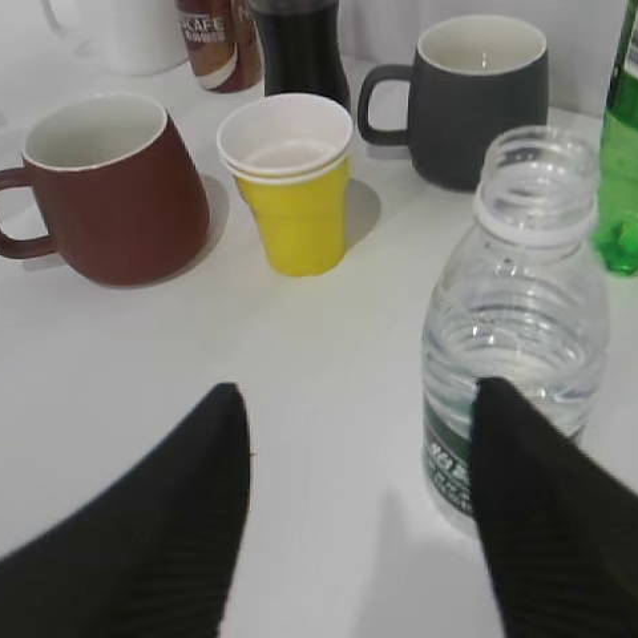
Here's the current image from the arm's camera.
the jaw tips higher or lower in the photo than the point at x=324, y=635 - Higher.
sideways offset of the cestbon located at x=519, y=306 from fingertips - Right 46 millimetres.
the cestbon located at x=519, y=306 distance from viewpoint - 188 millimetres.
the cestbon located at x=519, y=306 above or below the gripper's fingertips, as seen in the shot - Above.
